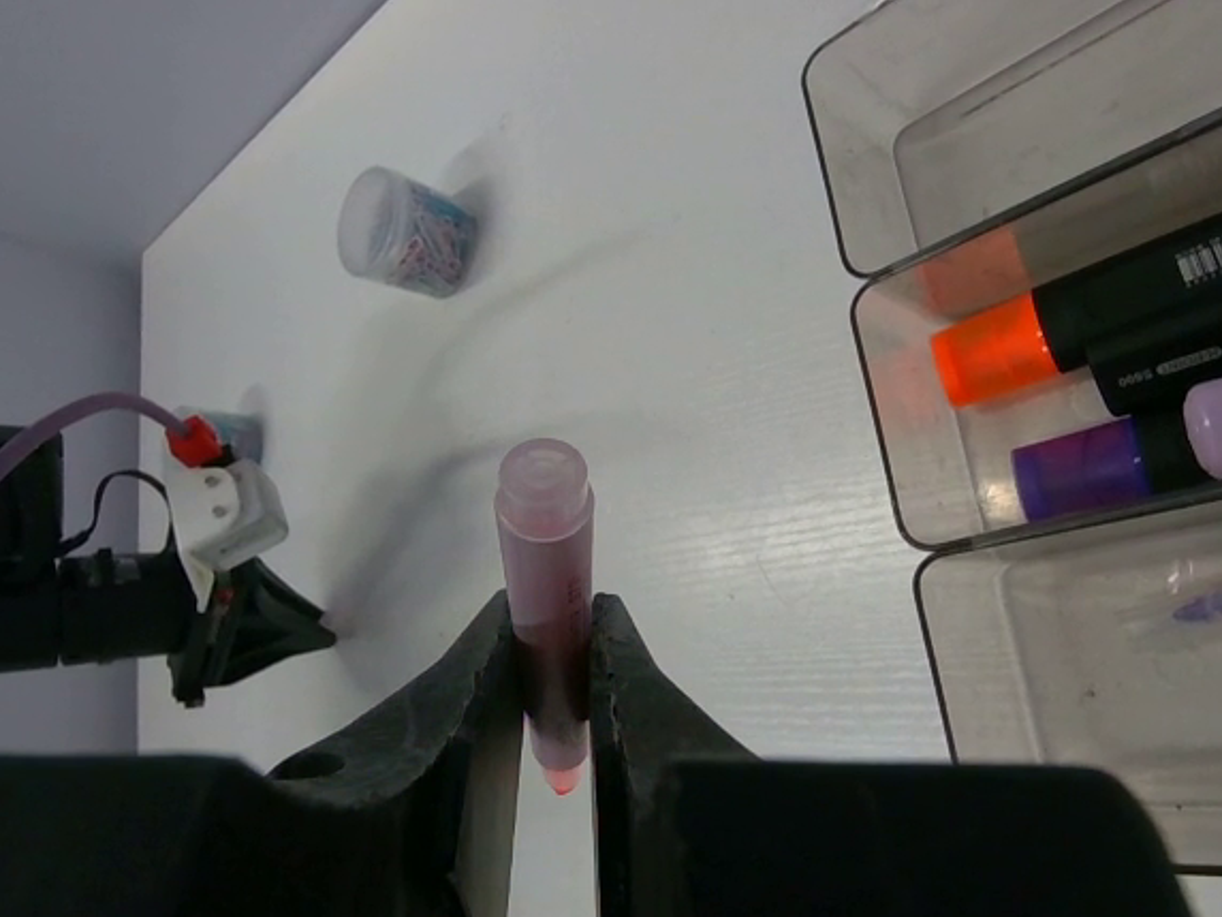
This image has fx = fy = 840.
| true width of the round jar | 75 millimetres |
| far object the smoky three-part tray vs the magenta marker | the smoky three-part tray |
